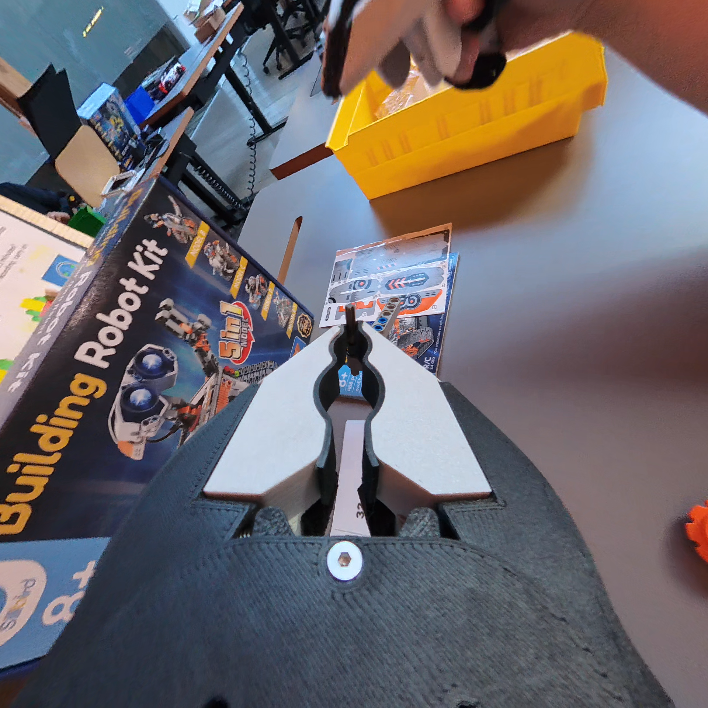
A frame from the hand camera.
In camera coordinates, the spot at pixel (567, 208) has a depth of 30.0 cm.
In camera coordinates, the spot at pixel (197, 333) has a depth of 25.5 cm.
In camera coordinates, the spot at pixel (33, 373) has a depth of 17.1 cm.
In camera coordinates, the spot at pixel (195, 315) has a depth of 25.5 cm.
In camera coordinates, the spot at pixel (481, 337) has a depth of 28.7 cm.
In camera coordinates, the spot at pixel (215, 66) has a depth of 203.0 cm.
